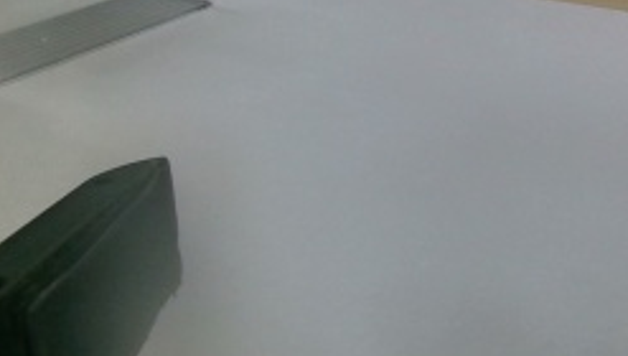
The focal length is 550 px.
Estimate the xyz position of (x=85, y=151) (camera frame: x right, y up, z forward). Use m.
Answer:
(-0.116, 0.014, 0.303)

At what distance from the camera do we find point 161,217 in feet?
0.288

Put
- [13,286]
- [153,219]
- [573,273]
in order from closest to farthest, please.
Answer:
[13,286], [153,219], [573,273]

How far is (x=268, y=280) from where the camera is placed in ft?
0.684

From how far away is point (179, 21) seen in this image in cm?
45.4

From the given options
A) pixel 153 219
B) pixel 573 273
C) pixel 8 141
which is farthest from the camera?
pixel 8 141

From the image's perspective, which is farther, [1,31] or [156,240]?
[1,31]

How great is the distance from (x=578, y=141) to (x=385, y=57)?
147 millimetres

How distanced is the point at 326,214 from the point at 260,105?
0.364ft

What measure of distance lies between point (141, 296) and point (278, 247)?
14.0 cm

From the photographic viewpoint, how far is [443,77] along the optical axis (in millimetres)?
323

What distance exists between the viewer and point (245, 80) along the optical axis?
35.2 centimetres

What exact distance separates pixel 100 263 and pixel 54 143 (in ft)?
0.874

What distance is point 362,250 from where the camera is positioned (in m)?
0.214

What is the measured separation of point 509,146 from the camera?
0.840 feet

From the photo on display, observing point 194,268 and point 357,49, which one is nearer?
point 194,268

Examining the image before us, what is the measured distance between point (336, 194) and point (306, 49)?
169 mm

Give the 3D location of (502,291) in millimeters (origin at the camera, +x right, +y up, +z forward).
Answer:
(65, -39, 187)

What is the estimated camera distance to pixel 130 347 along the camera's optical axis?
0.266 ft

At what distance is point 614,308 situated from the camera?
0.567 feet

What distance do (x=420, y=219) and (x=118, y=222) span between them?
162 millimetres

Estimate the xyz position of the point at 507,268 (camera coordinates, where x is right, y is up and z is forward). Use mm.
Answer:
(70, -33, 195)
